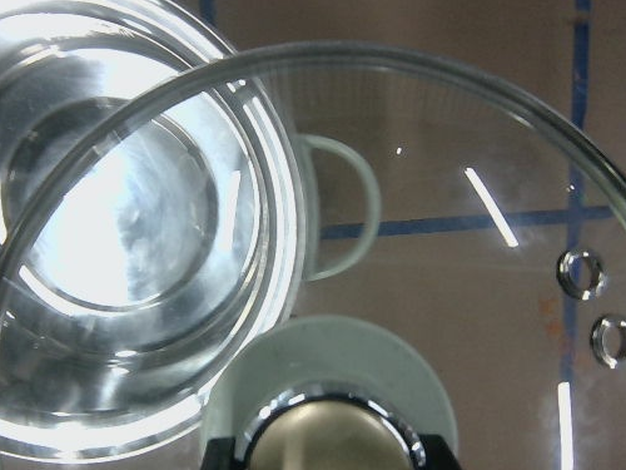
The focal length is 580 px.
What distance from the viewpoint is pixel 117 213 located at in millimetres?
336

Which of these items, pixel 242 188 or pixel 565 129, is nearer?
pixel 565 129

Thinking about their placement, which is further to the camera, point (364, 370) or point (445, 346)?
point (445, 346)

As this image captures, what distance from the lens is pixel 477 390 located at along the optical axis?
44.2 cm

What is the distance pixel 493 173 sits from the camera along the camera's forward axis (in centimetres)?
37.7

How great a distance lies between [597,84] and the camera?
0.41 m

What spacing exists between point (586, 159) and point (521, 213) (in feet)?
0.70

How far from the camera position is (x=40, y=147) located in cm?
35.7

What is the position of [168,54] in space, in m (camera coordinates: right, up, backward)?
(-0.073, 0.091, -0.295)

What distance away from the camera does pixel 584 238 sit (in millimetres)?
385

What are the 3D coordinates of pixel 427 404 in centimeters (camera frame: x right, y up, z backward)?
(3.1, -4.6, -16.0)

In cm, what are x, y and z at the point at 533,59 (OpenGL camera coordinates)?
(14.9, 11.8, -40.8)

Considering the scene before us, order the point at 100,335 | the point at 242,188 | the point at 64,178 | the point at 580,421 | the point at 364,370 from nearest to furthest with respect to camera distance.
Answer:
the point at 364,370 < the point at 64,178 < the point at 242,188 < the point at 100,335 < the point at 580,421

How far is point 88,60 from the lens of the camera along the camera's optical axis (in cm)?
33.9

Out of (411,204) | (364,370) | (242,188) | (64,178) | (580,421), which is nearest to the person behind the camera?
(364,370)

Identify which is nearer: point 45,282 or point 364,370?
point 364,370

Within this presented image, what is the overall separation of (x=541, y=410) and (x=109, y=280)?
1.087ft

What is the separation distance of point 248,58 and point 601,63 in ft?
1.02

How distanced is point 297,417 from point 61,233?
245mm

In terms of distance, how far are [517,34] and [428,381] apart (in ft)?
1.04

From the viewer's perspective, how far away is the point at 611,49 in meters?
0.41

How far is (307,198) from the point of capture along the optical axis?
300 millimetres

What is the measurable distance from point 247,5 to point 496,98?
0.24 meters
